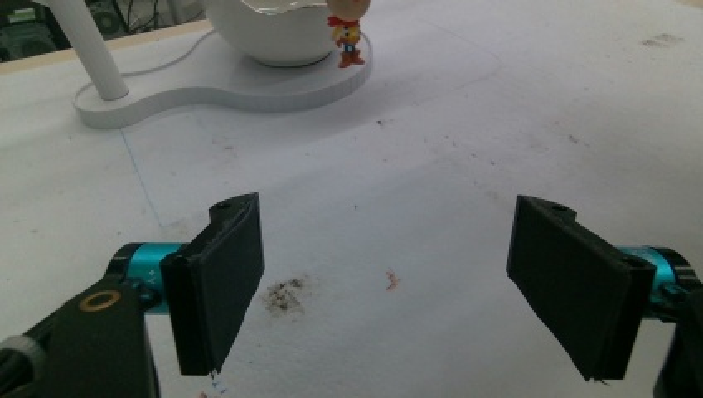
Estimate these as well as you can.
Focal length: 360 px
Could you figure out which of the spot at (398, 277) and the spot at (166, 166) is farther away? spot at (166, 166)
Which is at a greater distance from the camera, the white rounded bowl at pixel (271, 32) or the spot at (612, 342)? white rounded bowl at pixel (271, 32)
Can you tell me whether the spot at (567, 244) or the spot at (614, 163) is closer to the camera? spot at (567, 244)
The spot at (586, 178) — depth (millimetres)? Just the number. 248
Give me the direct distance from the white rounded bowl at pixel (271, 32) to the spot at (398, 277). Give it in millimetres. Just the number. 207
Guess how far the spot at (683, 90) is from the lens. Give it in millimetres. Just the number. 339
